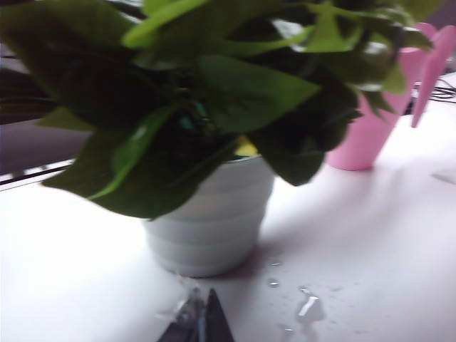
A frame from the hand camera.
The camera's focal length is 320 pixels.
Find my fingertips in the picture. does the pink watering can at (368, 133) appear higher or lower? higher
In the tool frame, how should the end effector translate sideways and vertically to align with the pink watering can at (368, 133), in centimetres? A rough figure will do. right 20 centimetres; down 10 centimetres
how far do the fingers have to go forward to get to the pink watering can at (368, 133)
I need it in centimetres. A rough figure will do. 38 centimetres
